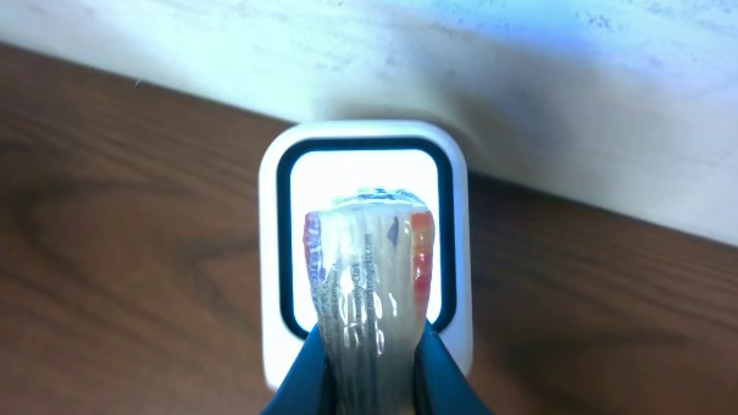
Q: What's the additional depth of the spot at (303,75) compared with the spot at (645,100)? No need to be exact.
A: 0.05 m
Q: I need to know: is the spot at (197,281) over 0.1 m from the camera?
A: yes
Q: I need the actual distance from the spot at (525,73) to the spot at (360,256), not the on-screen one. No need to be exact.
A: 0.14 m
